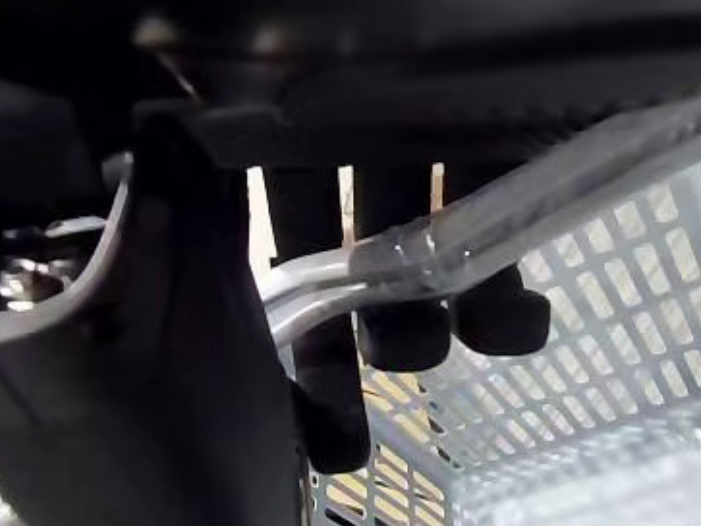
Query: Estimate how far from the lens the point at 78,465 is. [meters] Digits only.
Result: 0.059
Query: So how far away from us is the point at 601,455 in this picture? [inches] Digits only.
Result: 13.2
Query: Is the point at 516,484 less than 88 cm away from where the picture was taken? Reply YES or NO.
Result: YES
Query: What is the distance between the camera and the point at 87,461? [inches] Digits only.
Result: 2.3
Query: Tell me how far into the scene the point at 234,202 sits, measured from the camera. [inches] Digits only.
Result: 2.7
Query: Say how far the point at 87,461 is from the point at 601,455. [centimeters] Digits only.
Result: 33.8
